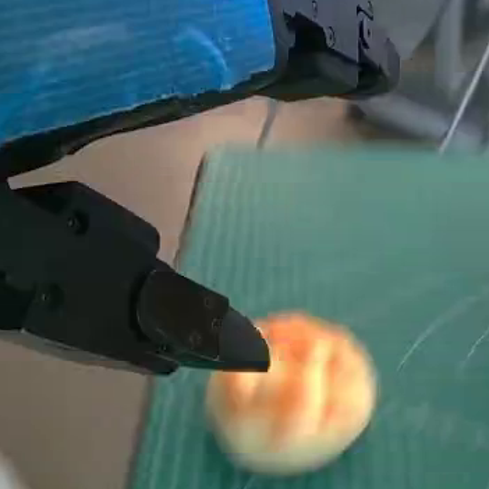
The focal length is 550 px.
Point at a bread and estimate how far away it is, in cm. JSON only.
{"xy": [284, 421], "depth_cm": 23.2}
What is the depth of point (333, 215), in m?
0.406
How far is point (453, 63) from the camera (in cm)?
91.6
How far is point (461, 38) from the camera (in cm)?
90.7
